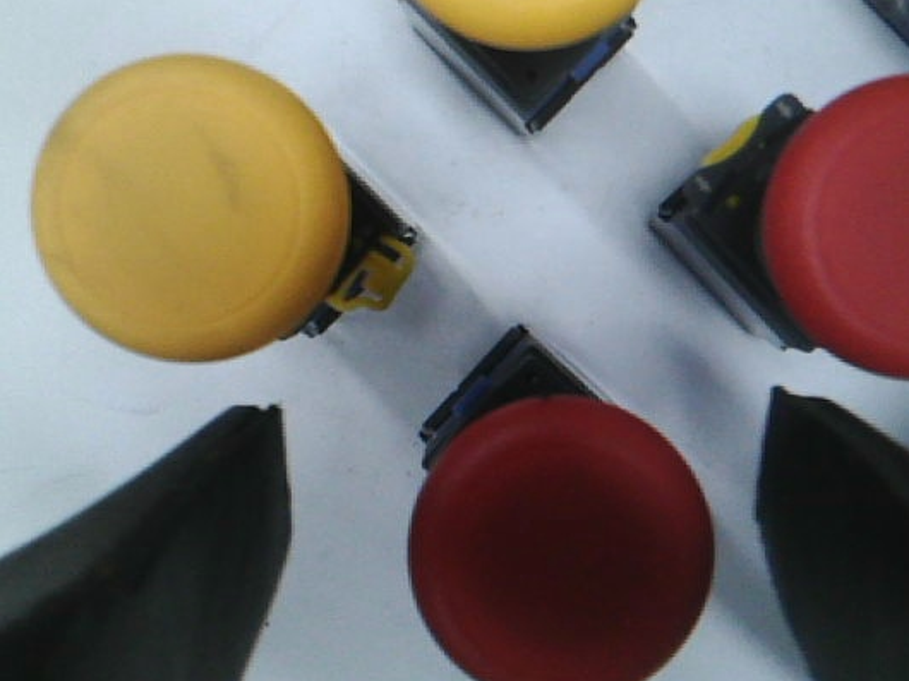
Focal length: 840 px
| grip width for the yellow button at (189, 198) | 3.8 centimeters. |
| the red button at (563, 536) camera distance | 10.5 centimeters. |
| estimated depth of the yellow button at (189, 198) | 10.2 centimeters. |
